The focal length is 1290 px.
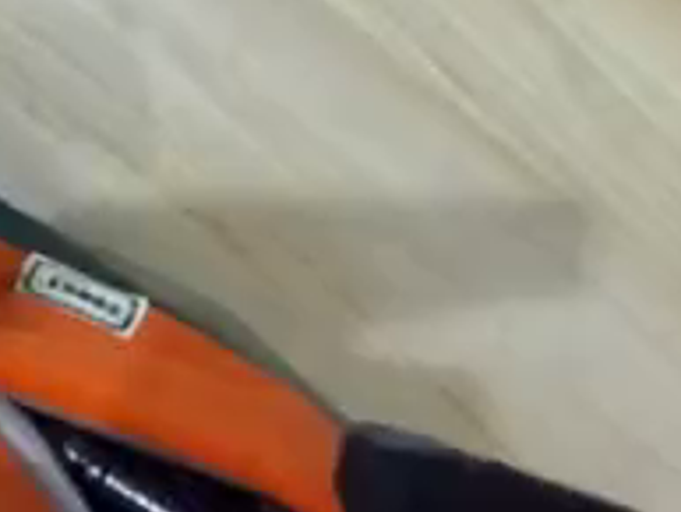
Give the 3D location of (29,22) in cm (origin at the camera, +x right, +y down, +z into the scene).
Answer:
(-9.8, -7.5, 40.7)

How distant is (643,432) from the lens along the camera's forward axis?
438 mm

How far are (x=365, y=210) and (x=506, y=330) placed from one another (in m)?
0.059

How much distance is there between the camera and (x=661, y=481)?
0.439 metres

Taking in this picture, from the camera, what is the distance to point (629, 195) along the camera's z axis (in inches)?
17.36

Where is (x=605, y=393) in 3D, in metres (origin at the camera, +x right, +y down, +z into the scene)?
(0.081, 0.045, 0.437)

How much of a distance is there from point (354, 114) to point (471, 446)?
0.112 m

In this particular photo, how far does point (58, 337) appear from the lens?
13.13 inches

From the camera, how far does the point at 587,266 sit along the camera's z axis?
0.437 metres

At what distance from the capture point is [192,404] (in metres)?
0.332

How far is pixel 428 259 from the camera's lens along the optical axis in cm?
42.8

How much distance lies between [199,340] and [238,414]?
0.112ft

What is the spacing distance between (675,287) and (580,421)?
52mm

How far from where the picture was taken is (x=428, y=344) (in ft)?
1.400

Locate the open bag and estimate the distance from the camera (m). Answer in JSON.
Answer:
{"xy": [107, 411], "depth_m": 0.322}
